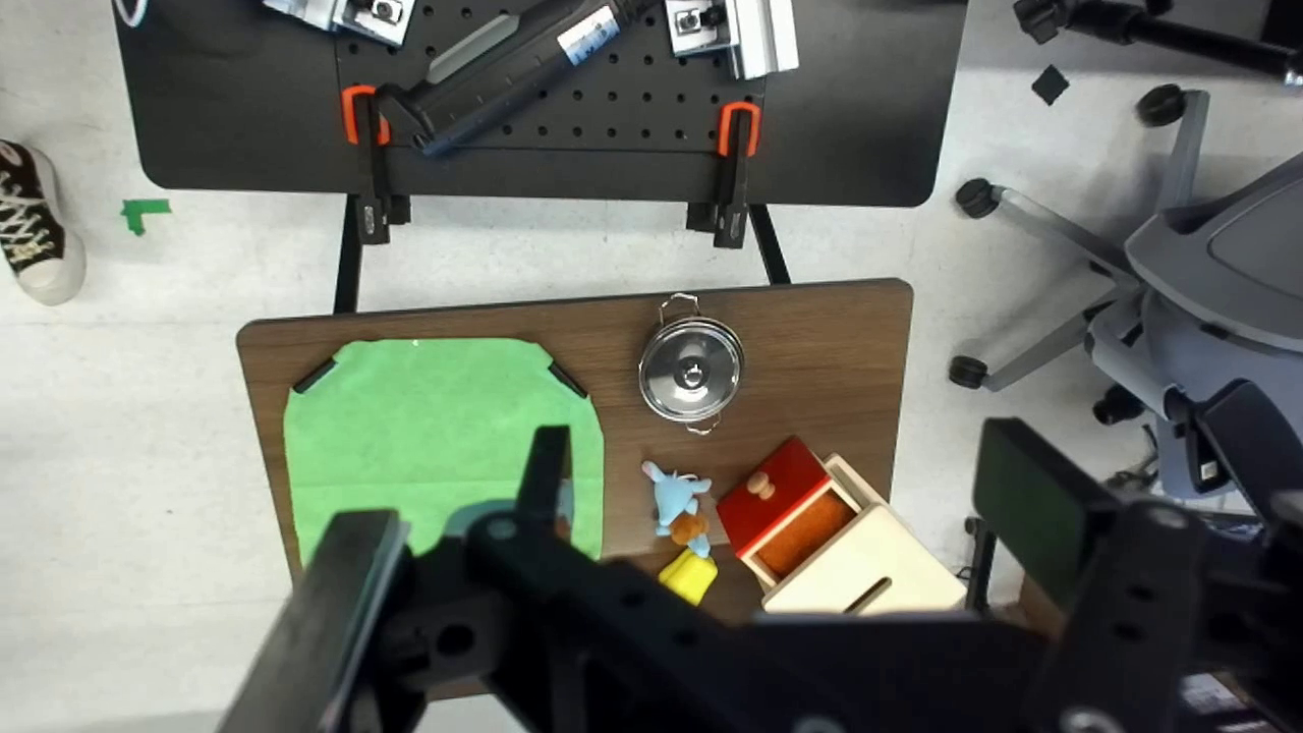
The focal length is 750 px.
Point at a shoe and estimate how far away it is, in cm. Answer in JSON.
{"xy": [43, 247], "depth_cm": 120.1}
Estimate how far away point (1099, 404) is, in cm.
166.0
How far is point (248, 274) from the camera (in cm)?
139.9
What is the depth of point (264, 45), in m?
0.566
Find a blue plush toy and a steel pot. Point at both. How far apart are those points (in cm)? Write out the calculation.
Blue plush toy: pixel (676, 490), depth ≈ 72.1 cm
Steel pot: pixel (694, 359), depth ≈ 66.9 cm
Gap across the image ≈ 12.6 cm
Depth gap = 72.1 − 66.9 = 5.2 cm
Distance = √(gap across the image² + depth gap²) = √(12.6² + 5.2²) = 13.6 cm
